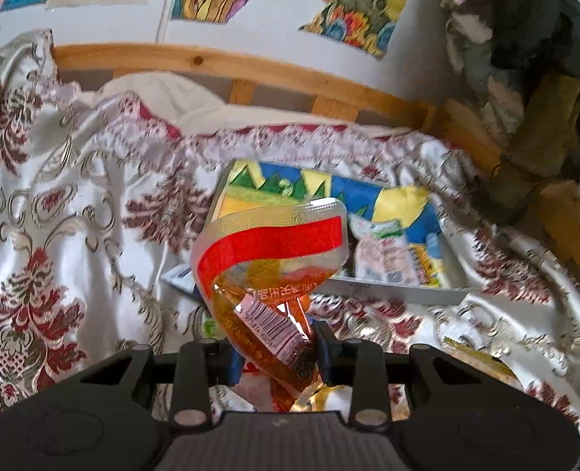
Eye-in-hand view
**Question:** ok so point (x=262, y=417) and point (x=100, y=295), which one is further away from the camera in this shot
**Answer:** point (x=100, y=295)

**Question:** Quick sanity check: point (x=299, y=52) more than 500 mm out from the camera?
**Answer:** yep

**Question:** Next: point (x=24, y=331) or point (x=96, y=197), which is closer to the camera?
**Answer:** point (x=24, y=331)

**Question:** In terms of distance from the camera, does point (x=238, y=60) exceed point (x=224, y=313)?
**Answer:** yep

